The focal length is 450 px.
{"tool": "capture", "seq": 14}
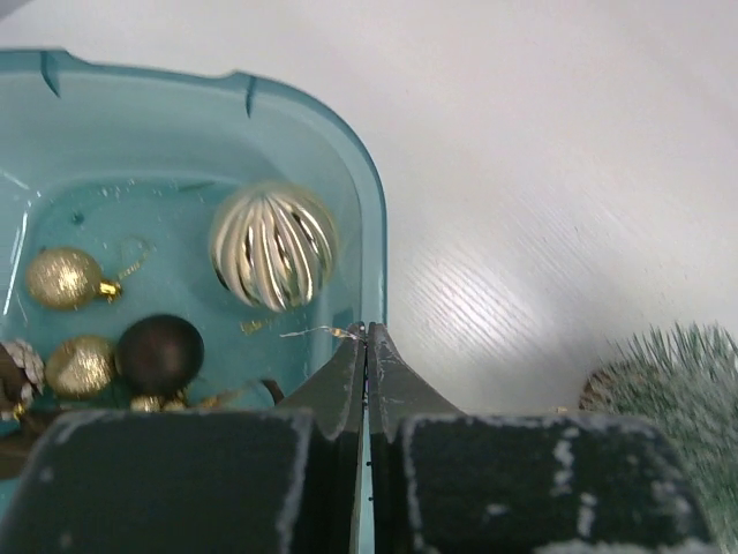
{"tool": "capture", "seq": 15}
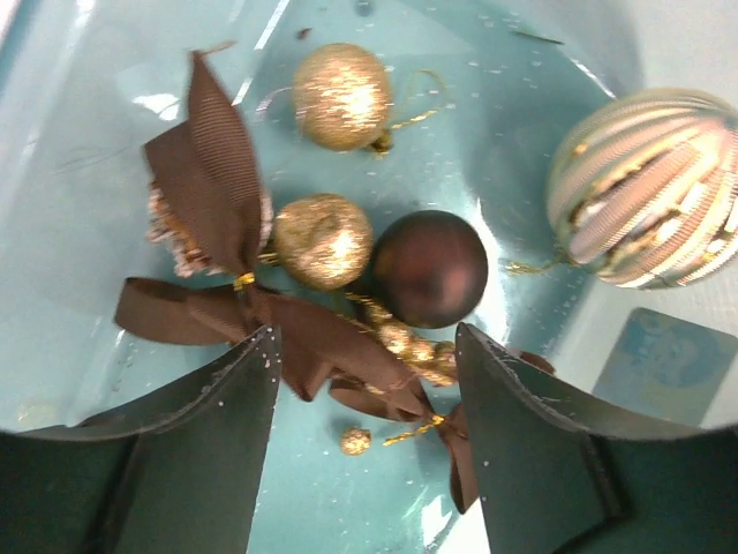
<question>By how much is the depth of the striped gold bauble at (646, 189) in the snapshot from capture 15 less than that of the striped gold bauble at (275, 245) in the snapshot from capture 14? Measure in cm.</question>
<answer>8.9 cm</answer>
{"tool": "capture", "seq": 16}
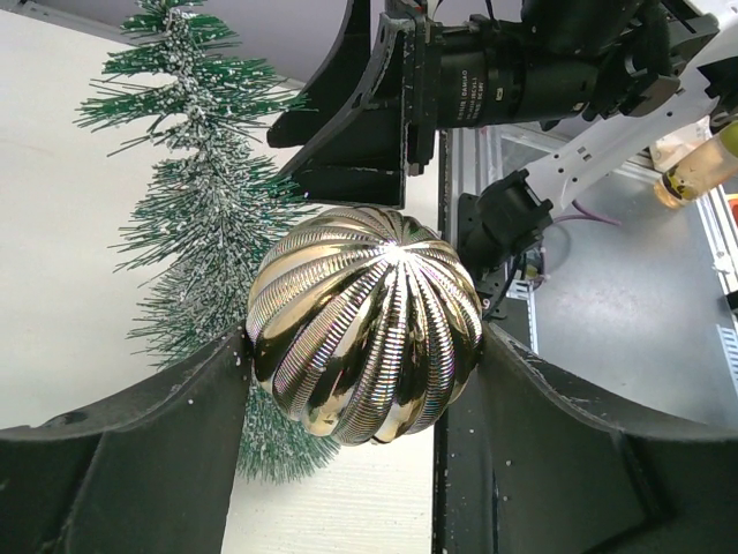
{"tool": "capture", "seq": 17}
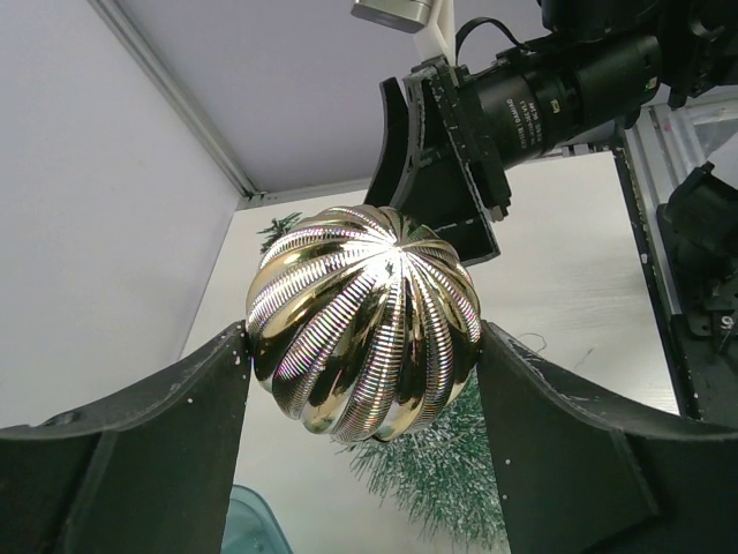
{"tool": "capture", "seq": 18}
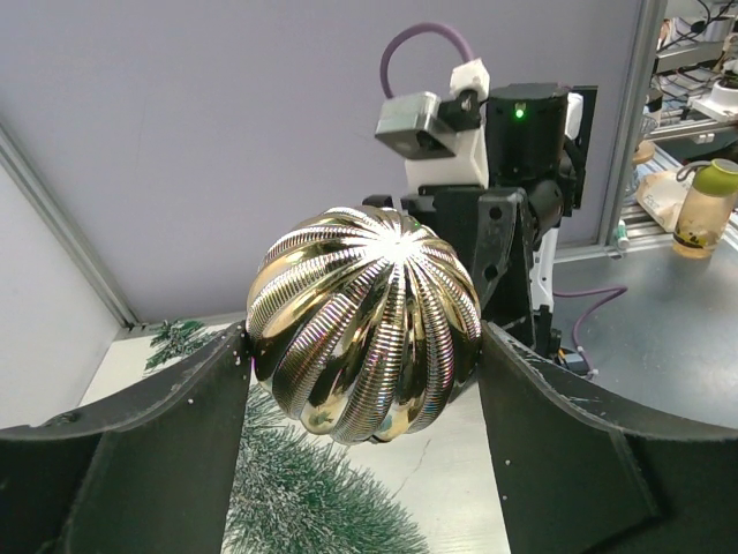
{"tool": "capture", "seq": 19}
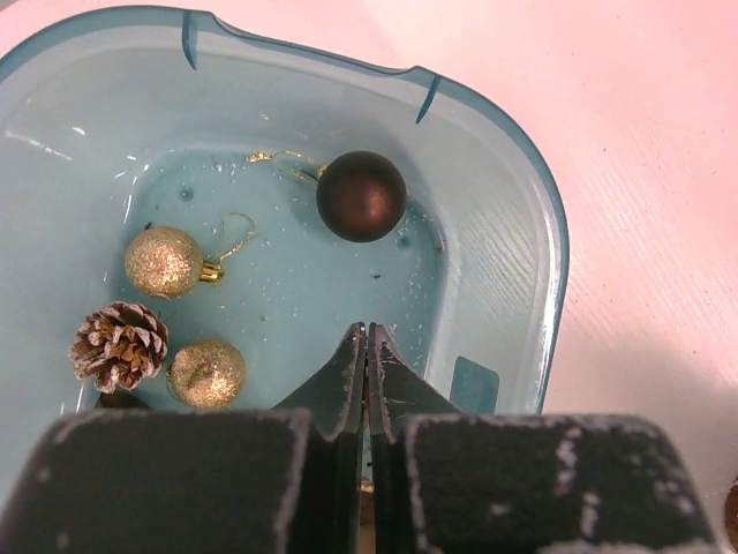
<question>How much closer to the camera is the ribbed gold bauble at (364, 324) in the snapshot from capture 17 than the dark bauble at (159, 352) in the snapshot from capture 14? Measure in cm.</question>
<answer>12.3 cm</answer>
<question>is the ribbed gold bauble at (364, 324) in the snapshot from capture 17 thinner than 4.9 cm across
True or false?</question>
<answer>false</answer>
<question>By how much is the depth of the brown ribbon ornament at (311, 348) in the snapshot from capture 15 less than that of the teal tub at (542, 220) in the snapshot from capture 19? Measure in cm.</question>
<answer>2.8 cm</answer>
